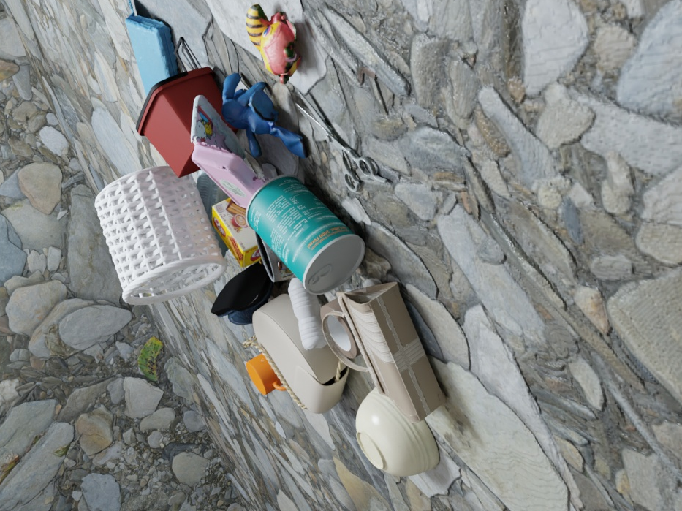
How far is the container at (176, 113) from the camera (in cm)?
108.3
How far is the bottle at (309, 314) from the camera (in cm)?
110.8
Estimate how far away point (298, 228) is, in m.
0.871
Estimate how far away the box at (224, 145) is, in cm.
97.6
